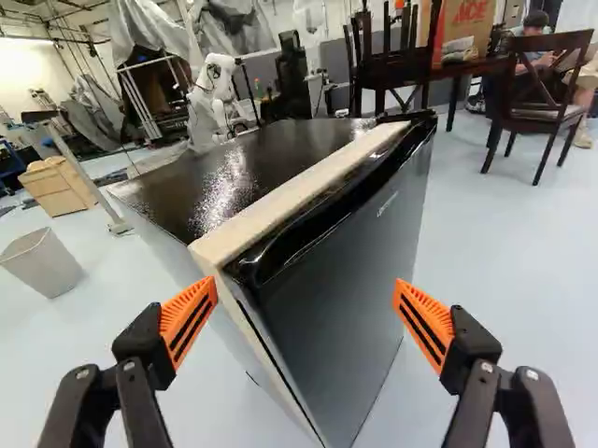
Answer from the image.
Prompt: the depth at the spot at column 541, row 259?
[1] 326.3 centimetres
[2] 186.1 centimetres
[3] 60.5 centimetres
[4] 106.2 centimetres
Response: 4

Prompt: camera to the spot at column 295, row 320 longer than camera to the spot at column 459, row 387?
[1] Yes
[2] No
Response: 1

Prompt: So how far is the spot at column 459, row 387 from the spot at column 306, row 245?
[1] 3.4 centimetres
[2] 5.5 centimetres
[3] 8.9 centimetres
[4] 14.4 centimetres
Response: 4

Prompt: Looking at this photo, what's the depth of the spot at column 494, row 263?
[1] 62.5 centimetres
[2] 108.9 centimetres
[3] 190.0 centimetres
[4] 331.3 centimetres
Response: 2

